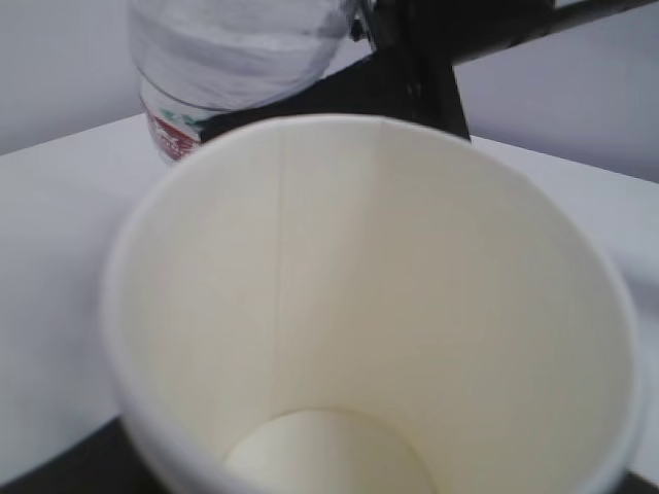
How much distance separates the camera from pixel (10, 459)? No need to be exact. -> 18 centimetres.
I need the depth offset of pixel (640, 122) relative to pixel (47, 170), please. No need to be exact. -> 15 centimetres.
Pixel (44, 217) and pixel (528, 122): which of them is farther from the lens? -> Pixel (528, 122).
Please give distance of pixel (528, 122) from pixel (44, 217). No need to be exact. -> 50 centimetres.
